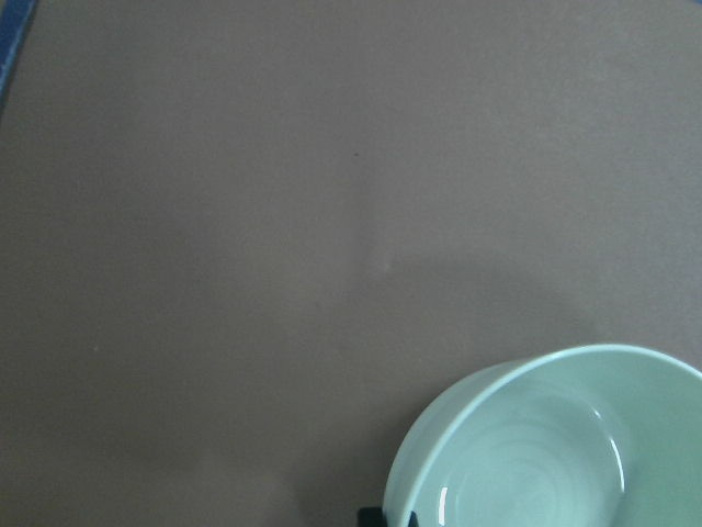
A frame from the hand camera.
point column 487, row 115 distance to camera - 7.3 inches
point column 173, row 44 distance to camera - 6.8 inches
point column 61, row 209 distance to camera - 6.5 inches
